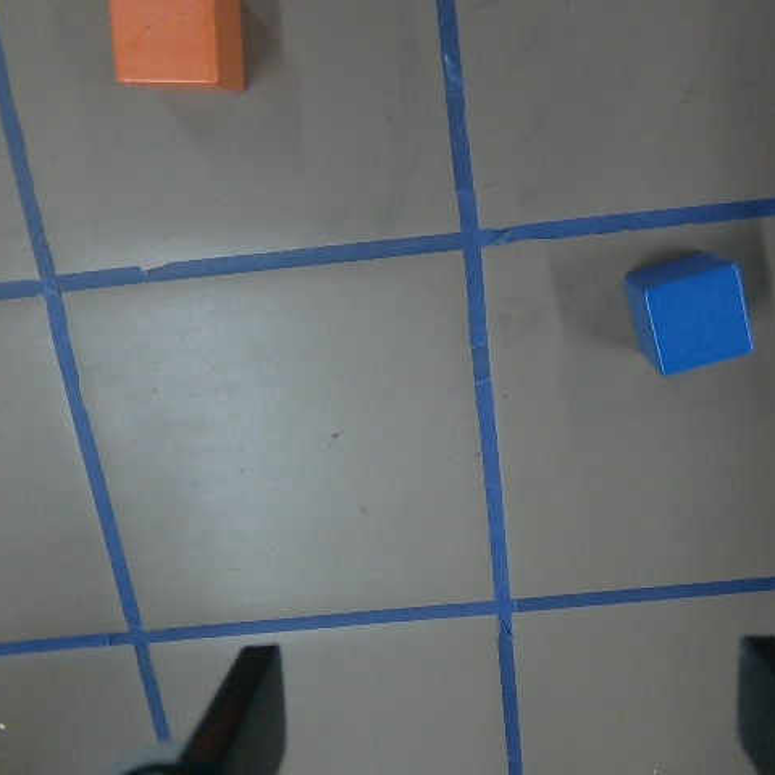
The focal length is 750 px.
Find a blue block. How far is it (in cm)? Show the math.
Location: (688, 312)
Opposite edges: (633, 327), (745, 297)
Apparent span = √((745 − 633)² + (327 − 297)²) = 116 px
Actual span ≈ 6.1 cm
Distance = focal length × actual span / apparent span = 750 × 6.1 / 116 = 39.4 cm
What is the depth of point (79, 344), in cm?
44.3
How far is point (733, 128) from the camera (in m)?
0.405
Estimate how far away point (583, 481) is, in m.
0.465
